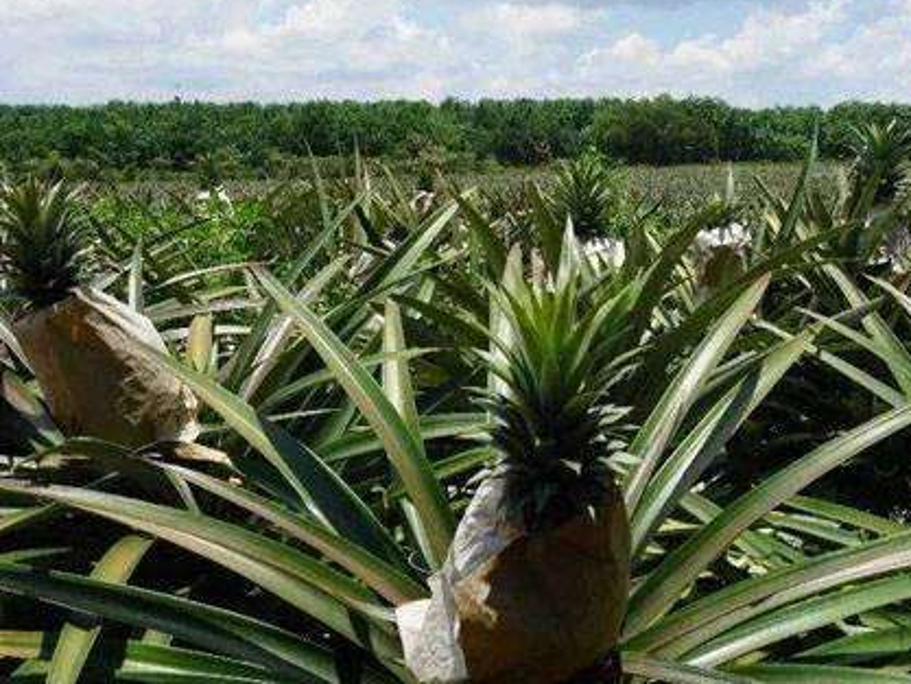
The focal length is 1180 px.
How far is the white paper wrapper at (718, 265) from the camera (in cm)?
285.4
